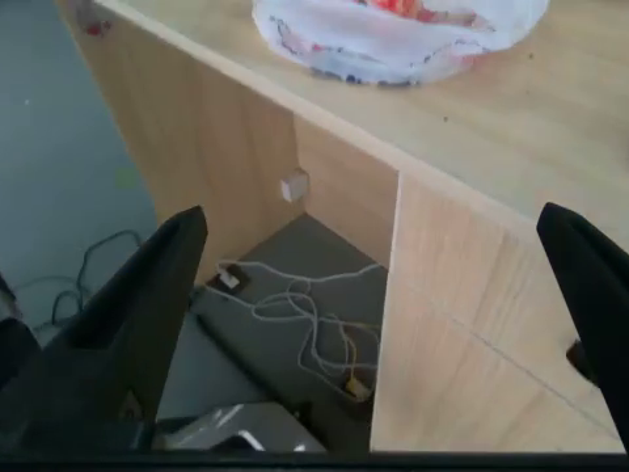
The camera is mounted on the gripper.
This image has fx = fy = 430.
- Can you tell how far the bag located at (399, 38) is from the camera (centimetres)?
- 34.6 cm.
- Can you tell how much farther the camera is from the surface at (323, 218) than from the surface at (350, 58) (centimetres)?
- 113.6 cm.
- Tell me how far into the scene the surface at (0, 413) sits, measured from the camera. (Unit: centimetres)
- 6.4 cm.
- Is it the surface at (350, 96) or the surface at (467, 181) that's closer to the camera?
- The surface at (467, 181).
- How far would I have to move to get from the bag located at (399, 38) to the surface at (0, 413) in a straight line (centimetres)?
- 35.9 cm.
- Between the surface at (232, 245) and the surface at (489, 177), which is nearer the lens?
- The surface at (489, 177).
